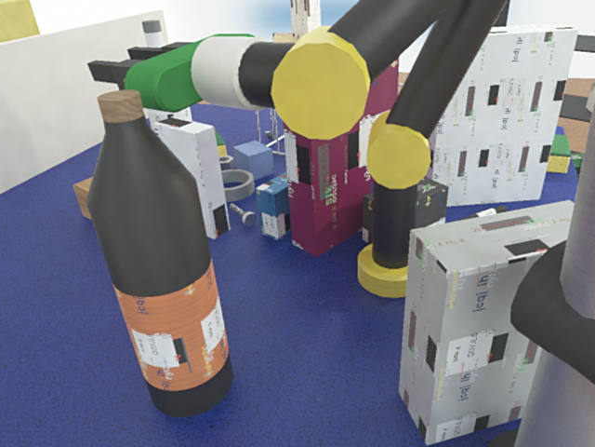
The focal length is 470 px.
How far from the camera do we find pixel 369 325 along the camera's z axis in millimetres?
565

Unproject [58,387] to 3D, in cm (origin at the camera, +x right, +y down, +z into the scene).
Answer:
(-26.0, 17.8, 51.6)

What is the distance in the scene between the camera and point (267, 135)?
1.145 metres

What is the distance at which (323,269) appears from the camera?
0.669 metres

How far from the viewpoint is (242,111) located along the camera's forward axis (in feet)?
4.407

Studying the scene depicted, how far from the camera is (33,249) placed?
76.7 cm

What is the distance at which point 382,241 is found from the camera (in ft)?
1.926

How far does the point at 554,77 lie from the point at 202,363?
0.646 meters

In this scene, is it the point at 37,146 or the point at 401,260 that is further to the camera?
the point at 37,146

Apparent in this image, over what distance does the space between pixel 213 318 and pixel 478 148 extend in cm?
52.7

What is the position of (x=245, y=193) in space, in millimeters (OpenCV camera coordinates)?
(-96, -56, 873)

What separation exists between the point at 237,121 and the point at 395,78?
66.6cm

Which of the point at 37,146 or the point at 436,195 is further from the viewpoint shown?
the point at 37,146

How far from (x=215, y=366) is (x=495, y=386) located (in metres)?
0.262

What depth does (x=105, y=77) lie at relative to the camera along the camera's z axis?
51.7 cm

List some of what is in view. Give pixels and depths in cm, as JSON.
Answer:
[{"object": "bottle", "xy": [159, 261], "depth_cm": 37.7}, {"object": "block", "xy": [254, 159], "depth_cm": 91.9}, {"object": "box", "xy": [202, 165], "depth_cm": 69.2}]

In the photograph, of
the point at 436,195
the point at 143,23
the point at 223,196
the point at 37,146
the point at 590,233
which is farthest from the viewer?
the point at 37,146

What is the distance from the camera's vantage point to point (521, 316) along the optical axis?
0.285 metres
